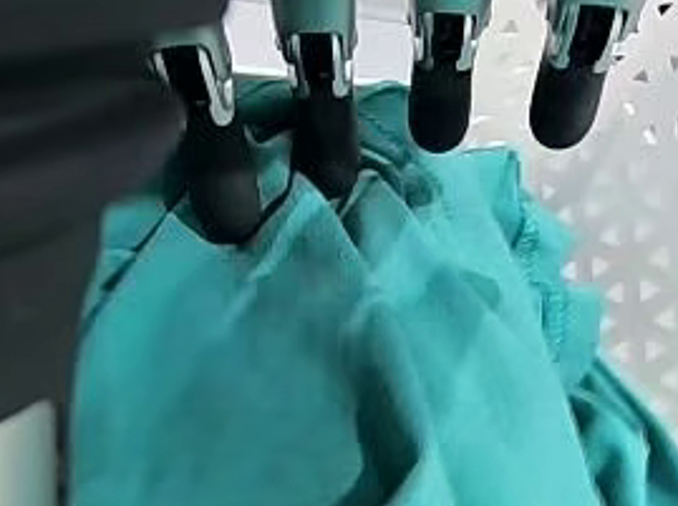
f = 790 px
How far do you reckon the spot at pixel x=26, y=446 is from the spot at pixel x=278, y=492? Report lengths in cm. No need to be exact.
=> 6 centimeters
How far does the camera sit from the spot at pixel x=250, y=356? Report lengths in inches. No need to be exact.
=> 5 inches
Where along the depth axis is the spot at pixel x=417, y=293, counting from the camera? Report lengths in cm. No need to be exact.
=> 14 centimeters
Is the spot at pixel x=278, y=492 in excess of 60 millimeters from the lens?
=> yes
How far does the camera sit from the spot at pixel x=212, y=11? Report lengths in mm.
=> 68 millimeters
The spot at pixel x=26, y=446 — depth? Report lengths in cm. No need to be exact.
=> 6 centimeters
